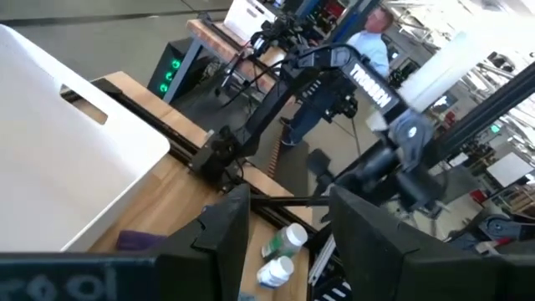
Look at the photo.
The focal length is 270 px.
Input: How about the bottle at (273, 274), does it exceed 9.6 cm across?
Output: No
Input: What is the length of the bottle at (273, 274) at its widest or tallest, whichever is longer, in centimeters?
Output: 8.7 cm
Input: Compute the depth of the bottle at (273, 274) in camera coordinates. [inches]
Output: 22.6 in
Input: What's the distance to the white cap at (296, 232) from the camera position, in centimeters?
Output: 62.0 cm
